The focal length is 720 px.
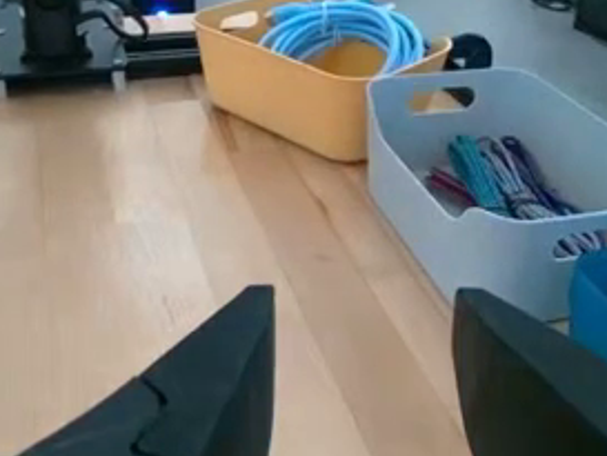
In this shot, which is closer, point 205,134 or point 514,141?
point 514,141

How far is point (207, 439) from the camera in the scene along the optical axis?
6.3cm

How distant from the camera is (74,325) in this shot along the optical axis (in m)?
0.404

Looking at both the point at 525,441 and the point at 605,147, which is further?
the point at 605,147

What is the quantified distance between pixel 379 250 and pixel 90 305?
186 mm

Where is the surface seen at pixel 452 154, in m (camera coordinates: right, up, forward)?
(0.113, 0.056, 0.545)

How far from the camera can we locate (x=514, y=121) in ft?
1.771

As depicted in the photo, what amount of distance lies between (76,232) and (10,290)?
0.067 metres

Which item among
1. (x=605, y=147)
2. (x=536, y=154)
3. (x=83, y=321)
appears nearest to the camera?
(x=83, y=321)

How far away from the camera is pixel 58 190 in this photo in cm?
52.1

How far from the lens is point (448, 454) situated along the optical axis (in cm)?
34.5

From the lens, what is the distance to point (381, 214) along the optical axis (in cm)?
51.5

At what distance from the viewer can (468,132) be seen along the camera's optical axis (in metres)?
0.548

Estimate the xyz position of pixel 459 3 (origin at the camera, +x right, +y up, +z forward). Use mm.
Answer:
(840, 1213, 3845)

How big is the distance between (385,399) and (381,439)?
2.6 cm

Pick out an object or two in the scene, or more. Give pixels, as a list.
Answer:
- blue cable [341, 27]

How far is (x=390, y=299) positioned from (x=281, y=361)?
85 millimetres

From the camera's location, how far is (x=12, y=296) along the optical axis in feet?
1.388
